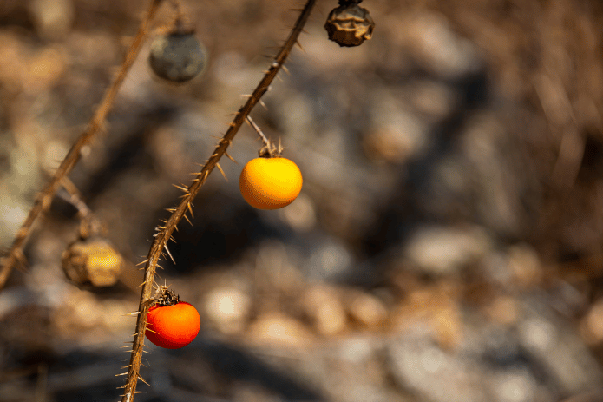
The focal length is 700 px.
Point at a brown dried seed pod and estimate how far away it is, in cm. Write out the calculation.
Position in the image: (92, 262)
Edges: (62, 258), (122, 266)
Span in pixels = √((122 − 62)² + (266 − 258)²) = 61 px
Actual span ≈ 1.5 cm
Distance from the camera = focal length × actual span / span in pixels = 700 × 1.5 / 61 = 17.2 cm
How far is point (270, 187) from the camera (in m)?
0.140
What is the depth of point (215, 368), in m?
0.300
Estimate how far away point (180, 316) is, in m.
0.143
